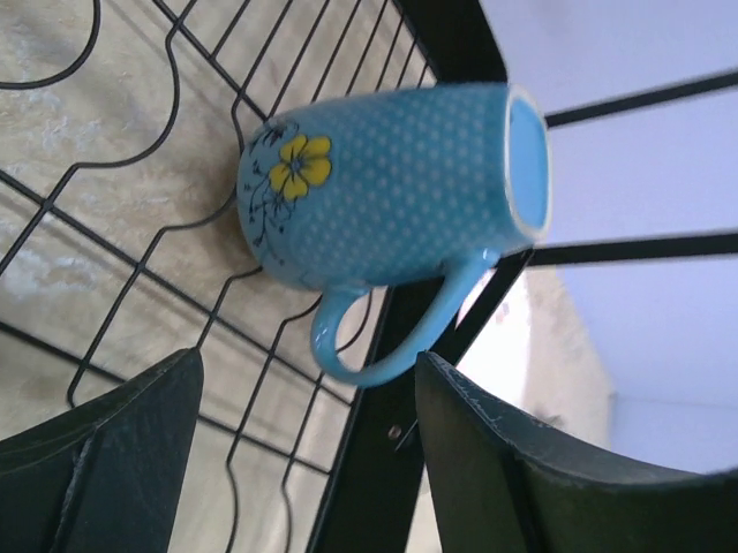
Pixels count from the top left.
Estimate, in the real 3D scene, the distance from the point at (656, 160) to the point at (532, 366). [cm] approximately 23.9 centimetres
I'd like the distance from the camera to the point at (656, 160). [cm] approximately 48.9 centimetres
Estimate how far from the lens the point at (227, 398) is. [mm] approximately 219 millimetres
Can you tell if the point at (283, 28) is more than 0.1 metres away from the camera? yes
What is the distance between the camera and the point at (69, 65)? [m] approximately 0.173 metres
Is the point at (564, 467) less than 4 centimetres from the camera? no
